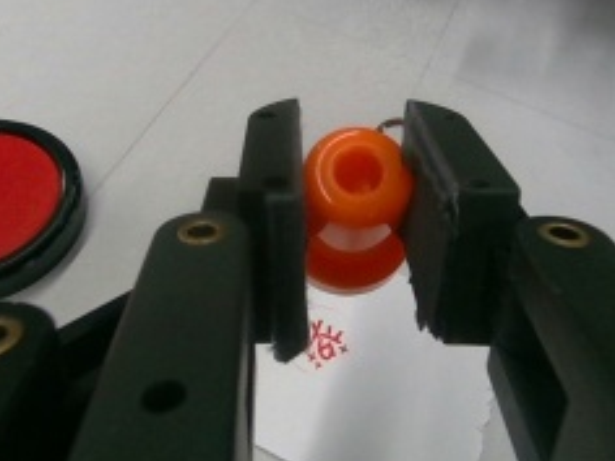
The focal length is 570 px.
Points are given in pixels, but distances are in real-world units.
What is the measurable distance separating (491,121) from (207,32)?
0.14m

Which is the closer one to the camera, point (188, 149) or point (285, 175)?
point (285, 175)

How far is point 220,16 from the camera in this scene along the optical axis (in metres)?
0.27

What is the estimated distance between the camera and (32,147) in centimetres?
20.1

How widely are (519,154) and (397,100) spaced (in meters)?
0.06

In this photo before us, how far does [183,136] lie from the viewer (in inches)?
8.92

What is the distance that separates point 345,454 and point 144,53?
18.5 centimetres

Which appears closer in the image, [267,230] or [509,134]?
[267,230]

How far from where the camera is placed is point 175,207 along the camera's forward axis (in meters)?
0.21

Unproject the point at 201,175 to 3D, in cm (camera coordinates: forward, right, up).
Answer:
(21.8, -4.1, 2.1)

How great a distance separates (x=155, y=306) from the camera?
62 mm

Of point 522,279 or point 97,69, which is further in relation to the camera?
point 97,69

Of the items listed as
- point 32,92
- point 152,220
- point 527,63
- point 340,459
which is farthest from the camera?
point 527,63

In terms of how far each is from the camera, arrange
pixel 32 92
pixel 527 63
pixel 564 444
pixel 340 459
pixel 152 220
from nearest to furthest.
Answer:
pixel 564 444
pixel 340 459
pixel 152 220
pixel 32 92
pixel 527 63

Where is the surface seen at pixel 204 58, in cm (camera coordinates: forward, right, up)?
(25.1, -4.6, 7.8)

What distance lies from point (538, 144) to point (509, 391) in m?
0.20

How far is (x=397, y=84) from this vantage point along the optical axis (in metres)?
0.26

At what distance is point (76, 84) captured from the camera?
0.23 metres

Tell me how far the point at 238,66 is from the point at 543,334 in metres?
0.21

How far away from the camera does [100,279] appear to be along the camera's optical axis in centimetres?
19.1

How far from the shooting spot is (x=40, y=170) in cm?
19.7

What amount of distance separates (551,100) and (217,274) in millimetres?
242

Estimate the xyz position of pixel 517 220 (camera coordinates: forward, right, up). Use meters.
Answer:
(0.079, 0.029, 0.002)
